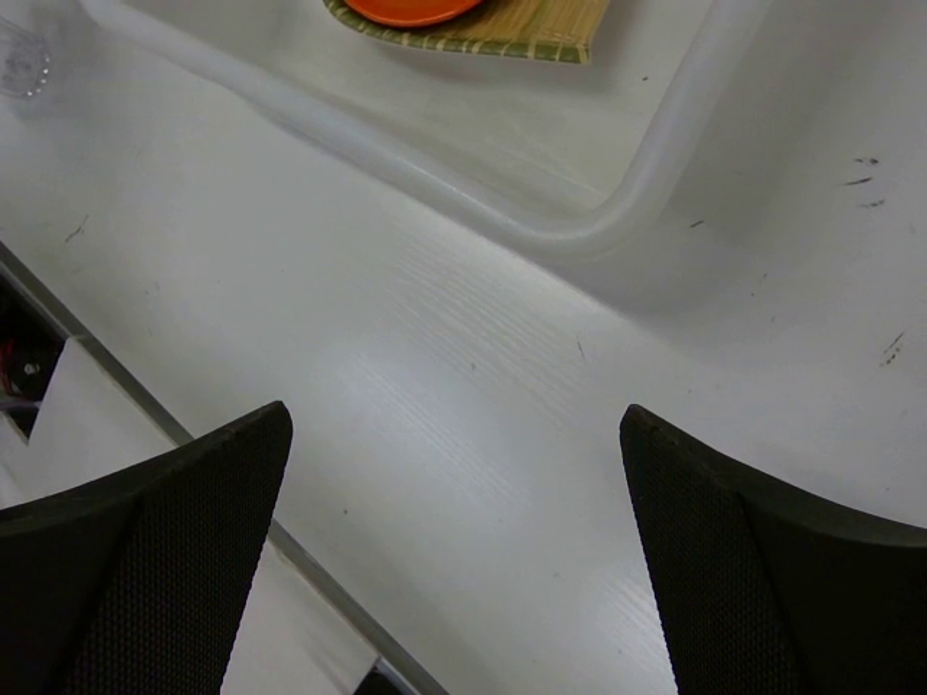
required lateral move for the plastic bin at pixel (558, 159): right
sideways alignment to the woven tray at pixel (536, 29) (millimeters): right by 38
